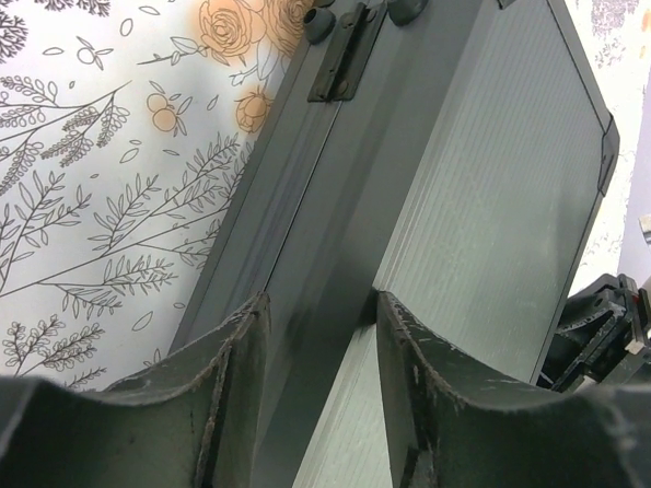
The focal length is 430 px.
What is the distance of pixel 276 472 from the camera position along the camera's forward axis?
0.434 ft

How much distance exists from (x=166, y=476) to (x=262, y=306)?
0.071m

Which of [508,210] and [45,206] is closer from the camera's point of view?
[45,206]

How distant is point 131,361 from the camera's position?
0.200m

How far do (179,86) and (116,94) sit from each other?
0.089 feet

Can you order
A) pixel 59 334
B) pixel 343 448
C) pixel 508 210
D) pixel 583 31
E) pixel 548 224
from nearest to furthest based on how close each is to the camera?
pixel 343 448, pixel 59 334, pixel 508 210, pixel 548 224, pixel 583 31

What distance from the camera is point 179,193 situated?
19.8 cm

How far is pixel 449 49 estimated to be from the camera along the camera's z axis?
0.491 feet

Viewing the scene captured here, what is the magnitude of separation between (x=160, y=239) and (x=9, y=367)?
0.076m

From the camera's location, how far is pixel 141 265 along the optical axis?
0.636 feet

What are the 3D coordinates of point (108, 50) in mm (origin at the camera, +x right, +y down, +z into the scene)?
(-85, -76, 167)

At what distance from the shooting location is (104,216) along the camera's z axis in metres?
0.179

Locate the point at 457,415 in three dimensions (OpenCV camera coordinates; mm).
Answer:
(16, 20, 50)

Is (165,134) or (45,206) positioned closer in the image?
(45,206)

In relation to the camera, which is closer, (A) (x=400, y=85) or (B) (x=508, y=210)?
(A) (x=400, y=85)

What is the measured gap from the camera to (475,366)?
3.21 inches

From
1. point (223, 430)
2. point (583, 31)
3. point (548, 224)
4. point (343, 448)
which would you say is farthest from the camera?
point (583, 31)

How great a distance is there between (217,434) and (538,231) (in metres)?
0.208

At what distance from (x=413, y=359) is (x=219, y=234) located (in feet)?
0.462

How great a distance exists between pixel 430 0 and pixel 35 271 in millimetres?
181

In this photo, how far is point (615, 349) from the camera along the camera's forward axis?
286 mm

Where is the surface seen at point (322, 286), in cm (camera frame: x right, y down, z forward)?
(-0.1, 1.4, 13.8)

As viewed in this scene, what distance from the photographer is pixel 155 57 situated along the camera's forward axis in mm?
178
